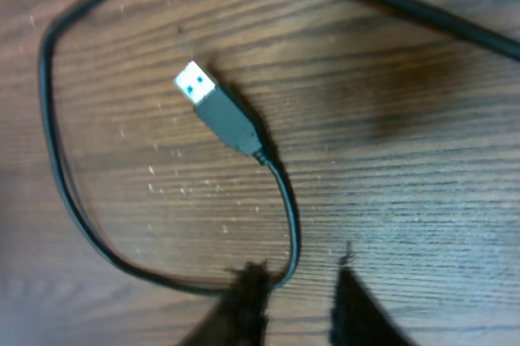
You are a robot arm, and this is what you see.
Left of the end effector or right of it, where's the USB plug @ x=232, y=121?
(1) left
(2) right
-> (1)
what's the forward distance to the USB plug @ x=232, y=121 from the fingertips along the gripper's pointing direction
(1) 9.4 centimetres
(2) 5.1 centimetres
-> (2)
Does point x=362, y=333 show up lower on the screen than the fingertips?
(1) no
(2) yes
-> (2)
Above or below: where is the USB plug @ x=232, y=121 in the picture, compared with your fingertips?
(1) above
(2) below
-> (1)
